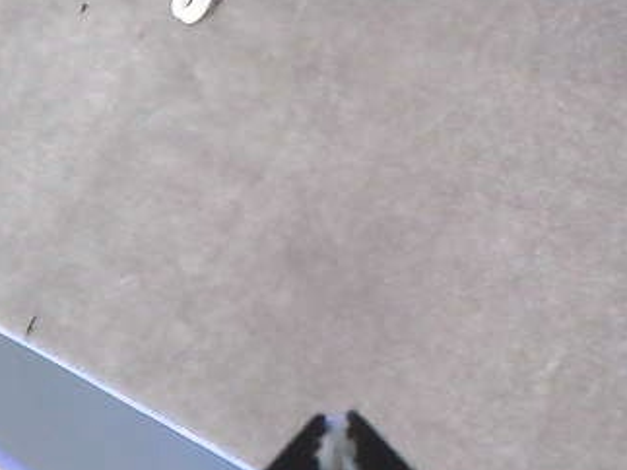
Q: Which has the larger depth value, the point at (561,14) or the point at (146,24)? Tell me briefly.
A: The point at (146,24) lies farther out.
Q: Range to the point at (548,191)? Report lengths in inches. Tell me briefly.
A: It's about 12.1 inches away.
Q: which one is more distant the point at (156,290) or the point at (616,436)
Tell me briefly.
A: I'd go with the point at (156,290).
